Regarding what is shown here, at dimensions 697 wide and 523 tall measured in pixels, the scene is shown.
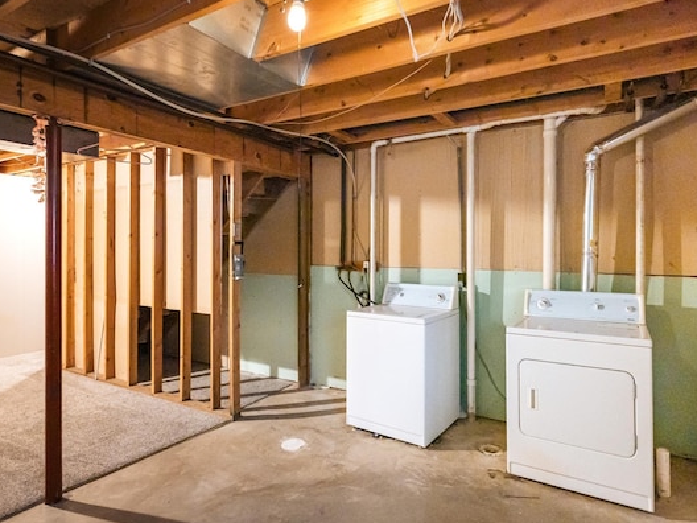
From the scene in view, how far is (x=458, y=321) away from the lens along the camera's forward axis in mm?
3002

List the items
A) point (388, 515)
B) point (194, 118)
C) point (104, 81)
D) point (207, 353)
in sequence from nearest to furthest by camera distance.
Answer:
point (388, 515)
point (104, 81)
point (194, 118)
point (207, 353)

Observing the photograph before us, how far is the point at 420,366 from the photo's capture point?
255 cm

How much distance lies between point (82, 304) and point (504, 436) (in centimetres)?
401

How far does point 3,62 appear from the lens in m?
2.04

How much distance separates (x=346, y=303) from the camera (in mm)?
3732

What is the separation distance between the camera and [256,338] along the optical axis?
429cm

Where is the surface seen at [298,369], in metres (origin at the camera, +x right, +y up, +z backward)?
(-0.44, -0.98, -3.86)

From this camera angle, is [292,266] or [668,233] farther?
[292,266]

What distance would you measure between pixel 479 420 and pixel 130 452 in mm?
2303

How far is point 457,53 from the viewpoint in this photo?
2200 mm

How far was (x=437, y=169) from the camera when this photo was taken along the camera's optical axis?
127 inches

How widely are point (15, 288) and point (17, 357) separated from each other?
2.56 ft

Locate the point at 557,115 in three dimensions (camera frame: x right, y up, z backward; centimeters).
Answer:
(136, 95, -263)

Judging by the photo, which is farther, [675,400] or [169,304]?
[169,304]

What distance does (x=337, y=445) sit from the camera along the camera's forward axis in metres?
2.66

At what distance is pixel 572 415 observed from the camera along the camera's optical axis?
6.75 ft

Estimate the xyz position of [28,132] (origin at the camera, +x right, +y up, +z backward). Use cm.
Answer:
(-226, 91, -311)

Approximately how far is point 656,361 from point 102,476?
129 inches

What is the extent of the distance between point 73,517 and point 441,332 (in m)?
2.15

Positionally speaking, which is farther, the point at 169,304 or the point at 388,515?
the point at 169,304

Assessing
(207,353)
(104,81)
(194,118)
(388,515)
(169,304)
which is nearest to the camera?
(388,515)

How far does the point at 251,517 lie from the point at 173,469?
0.70 meters
